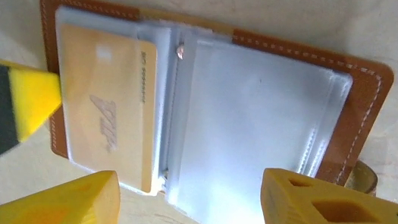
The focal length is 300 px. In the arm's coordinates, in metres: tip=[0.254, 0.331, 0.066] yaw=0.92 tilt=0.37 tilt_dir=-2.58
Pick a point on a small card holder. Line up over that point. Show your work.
Small card holder: pixel (249, 118)
Going straight down, the gripper lands at: (223, 122)
Offset right in the image ≈ 0.011 m
Offset up in the image ≈ 0.003 m
Image right, in the arm's axes = (cos(yaw), sin(yaw)) = (cos(0.92), sin(0.92)) = (0.606, 0.796)
Image up, in the arm's axes = (-sin(yaw), cos(yaw)) = (-0.796, 0.606)
Move = offset right · image right + offset up · image up = 0.011 · (0.606, 0.796) + 0.003 · (-0.796, 0.606) = (0.004, 0.011) m
Goal = tip + move = (0.254, 0.331) + (0.004, 0.011) = (0.258, 0.342) m
Distance to move = √(0.004² + 0.011²) = 0.012 m
Already lined up (within 0.02 m)? 0.012 < 0.02, so yes
